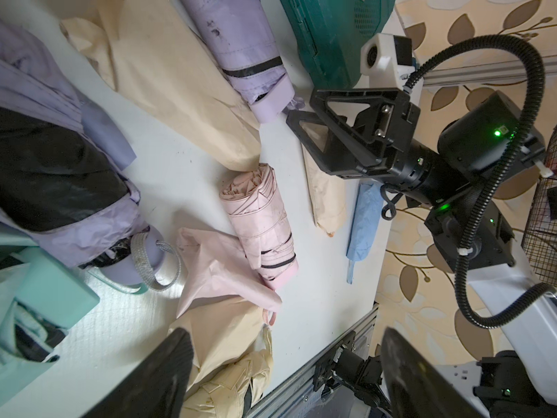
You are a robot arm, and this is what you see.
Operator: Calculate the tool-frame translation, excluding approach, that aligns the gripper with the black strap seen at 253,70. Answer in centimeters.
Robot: left 3.0 centimeters / up 9.7 centimeters
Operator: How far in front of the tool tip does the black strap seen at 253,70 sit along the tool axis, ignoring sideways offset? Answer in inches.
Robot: about 6.9 inches
